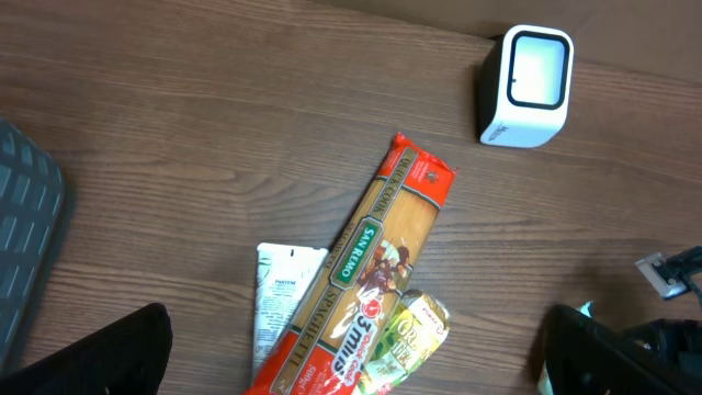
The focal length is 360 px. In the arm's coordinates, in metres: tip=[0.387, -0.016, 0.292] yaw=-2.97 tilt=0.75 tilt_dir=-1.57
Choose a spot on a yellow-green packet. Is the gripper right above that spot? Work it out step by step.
Yellow-green packet: pixel (415, 334)
Where the gripper would land: (308, 306)
Gap right in the image: about 0.104 m
Gap up in the image: about -0.024 m
Image right, in the arm's axes = (cos(yaw), sin(yaw)) = (cos(-2.97), sin(-2.97)) = (-0.985, -0.171)
Image up, in the arm's axes = (-sin(yaw), cos(yaw)) = (0.171, -0.985)
Move = gap right * image right + gap up * image up = 0.104 * (-0.985, -0.171) + (-0.024) * (0.171, -0.985) = (-0.107, 0.006) m
New position = tip + move = (0.387, -0.016) + (-0.107, 0.006) = (0.280, -0.010) m
Distance to move = sqrt((-0.107)^2 + 0.006^2) = 0.107 m
Lined up (within 0.02 m)? 0.107 >= 0.02, so no
